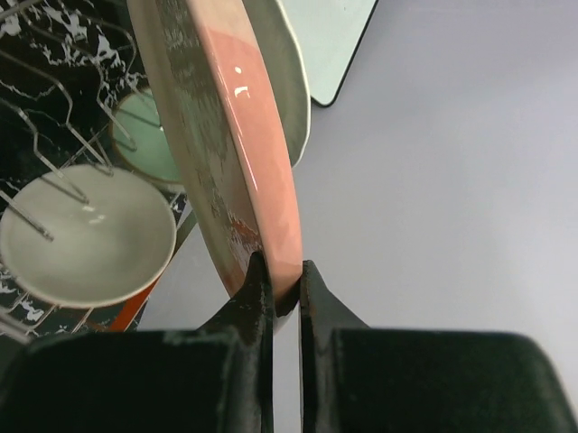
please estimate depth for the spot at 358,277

47.0 cm

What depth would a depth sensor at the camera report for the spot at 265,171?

9.4 cm

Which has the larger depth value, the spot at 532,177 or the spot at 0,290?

the spot at 532,177

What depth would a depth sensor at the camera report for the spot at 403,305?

45.0 cm

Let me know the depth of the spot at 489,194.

45.9 cm

